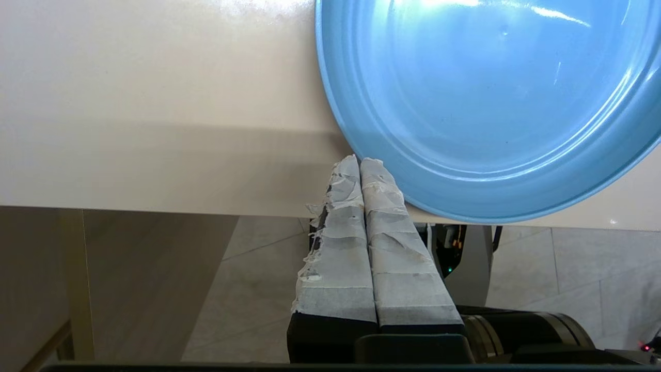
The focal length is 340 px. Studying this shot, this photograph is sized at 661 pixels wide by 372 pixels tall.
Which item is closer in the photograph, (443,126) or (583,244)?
(443,126)

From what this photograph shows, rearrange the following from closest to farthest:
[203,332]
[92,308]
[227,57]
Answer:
[227,57], [92,308], [203,332]

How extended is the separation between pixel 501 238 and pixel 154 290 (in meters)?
1.256

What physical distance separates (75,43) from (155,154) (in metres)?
0.063

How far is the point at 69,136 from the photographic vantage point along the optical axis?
175mm

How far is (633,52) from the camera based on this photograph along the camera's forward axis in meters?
0.178

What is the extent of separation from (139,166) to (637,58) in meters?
0.278

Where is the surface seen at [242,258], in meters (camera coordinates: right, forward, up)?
(-0.323, 1.226, -0.241)

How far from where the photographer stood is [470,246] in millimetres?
1022

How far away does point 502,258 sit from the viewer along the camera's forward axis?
1338 millimetres

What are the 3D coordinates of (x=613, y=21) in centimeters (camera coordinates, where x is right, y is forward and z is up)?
(15.0, 17.6, 9.1)

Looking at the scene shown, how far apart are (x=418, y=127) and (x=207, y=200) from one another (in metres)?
0.128

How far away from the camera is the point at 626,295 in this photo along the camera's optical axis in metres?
1.511

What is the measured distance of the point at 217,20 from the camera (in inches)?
6.40

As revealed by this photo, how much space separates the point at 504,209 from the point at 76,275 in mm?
297

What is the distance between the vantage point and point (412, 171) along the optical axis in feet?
0.603

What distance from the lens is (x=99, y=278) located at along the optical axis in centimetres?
26.5

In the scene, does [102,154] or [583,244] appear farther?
[583,244]

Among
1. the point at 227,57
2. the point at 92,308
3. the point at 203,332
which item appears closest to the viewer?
the point at 227,57

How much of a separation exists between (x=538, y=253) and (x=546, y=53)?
1414 millimetres

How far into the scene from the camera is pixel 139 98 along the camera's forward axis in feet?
0.563

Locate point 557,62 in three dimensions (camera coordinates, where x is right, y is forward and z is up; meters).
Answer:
(0.125, 0.182, 0.072)
